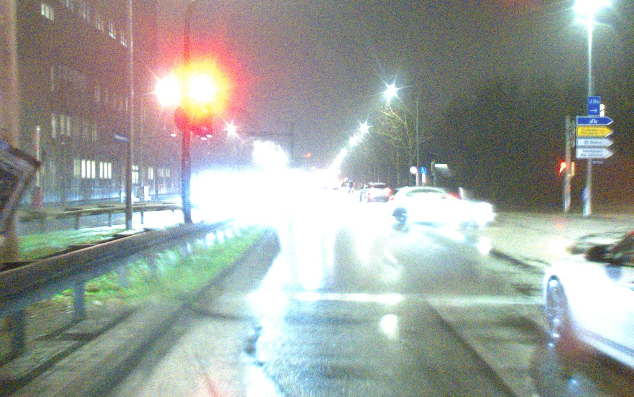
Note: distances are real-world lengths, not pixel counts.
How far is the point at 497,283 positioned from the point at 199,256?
5.44 meters

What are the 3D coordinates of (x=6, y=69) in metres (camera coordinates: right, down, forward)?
(-3.00, -1.19, 5.76)

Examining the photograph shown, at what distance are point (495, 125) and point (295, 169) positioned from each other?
32113mm

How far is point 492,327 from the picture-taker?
22.1 ft

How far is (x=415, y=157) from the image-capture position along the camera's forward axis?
5595cm

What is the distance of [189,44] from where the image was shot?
39.7 feet

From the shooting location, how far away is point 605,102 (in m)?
28.7

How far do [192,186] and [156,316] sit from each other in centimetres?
569

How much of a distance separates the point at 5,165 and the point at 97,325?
1834 millimetres

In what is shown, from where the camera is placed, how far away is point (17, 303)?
4.07 m

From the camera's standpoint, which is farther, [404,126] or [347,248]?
[404,126]

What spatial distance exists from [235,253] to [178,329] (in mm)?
5753

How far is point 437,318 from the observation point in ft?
23.9

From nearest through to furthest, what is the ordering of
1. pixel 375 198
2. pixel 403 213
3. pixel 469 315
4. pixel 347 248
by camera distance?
pixel 469 315 → pixel 347 248 → pixel 403 213 → pixel 375 198

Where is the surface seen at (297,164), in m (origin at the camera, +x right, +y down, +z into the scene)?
(-1.63, -2.66, 48.76)

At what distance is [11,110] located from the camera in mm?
5851

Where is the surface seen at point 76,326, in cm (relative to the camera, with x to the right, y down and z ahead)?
(-246, 125, 614)

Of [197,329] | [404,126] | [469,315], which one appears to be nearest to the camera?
[197,329]

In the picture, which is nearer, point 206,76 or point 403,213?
point 206,76

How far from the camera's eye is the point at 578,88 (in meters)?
28.8

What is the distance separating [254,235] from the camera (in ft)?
53.2

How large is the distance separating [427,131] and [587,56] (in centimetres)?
3035

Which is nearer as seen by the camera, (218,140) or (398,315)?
(398,315)
